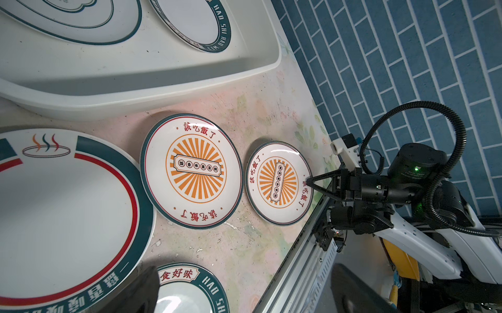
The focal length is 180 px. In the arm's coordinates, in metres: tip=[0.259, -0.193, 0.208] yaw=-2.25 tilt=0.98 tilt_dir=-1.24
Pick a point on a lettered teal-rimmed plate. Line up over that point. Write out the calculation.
Lettered teal-rimmed plate: pixel (190, 290)
Going straight down, the gripper lands at: (152, 248)
Gap right in the image ≈ 0.057 m
Gap up in the image ≈ -0.055 m
Image right, in the arm's axes = (cos(yaw), sin(yaw)) = (cos(-2.25), sin(-2.25)) = (-0.628, -0.778)
Image up, in the arm's axes = (-sin(yaw), cos(yaw)) = (0.778, -0.628)
Move = gap right × image right + gap up × image up = 0.057 × (-0.628, -0.778) + (-0.055) × (0.778, -0.628) = (-0.079, -0.010) m
Target = tip + move = (0.259, -0.193) + (-0.079, -0.010) = (0.180, -0.203) m
Distance to move = √((-0.079)² + (-0.010)²) = 0.080 m
Lined up to begin with (within 0.02 m)? 0.080 ≥ 0.02, so no
